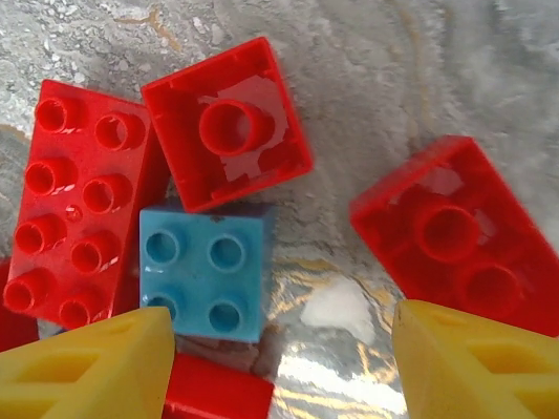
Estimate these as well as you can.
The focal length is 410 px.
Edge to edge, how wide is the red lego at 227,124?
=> Around 3.2 centimeters
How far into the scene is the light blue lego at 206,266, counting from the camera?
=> Around 10.1 centimeters
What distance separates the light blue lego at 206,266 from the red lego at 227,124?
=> Around 3.5 centimeters
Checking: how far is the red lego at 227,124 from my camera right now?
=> Around 9.9 centimeters
